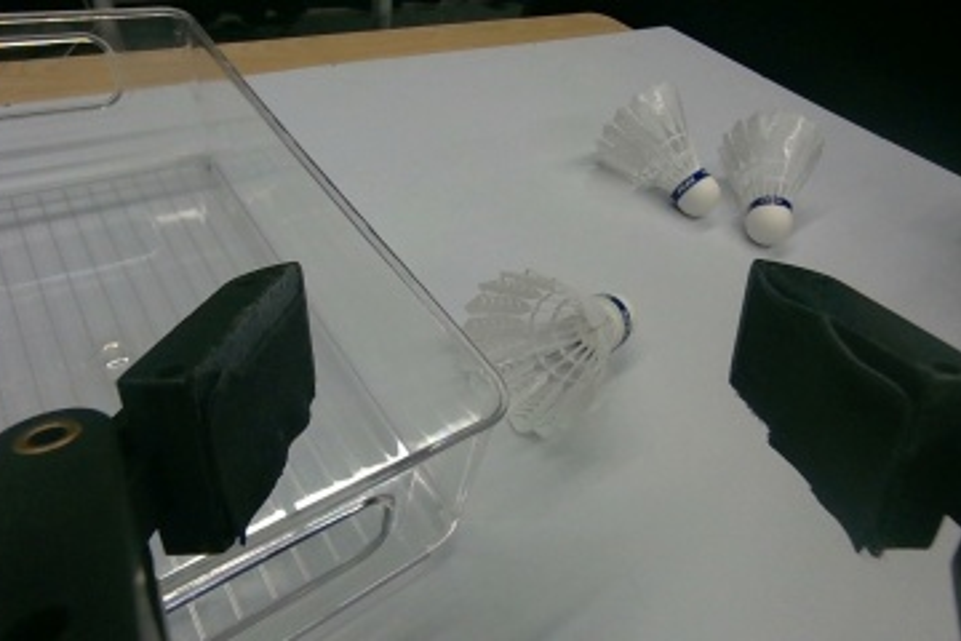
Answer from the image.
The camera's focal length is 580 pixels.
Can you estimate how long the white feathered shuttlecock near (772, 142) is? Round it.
I'd put the white feathered shuttlecock near (772, 142) at 7 cm.
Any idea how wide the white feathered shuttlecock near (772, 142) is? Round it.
It's about 5 cm across.
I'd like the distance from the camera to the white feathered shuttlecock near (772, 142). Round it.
Roughly 36 cm.
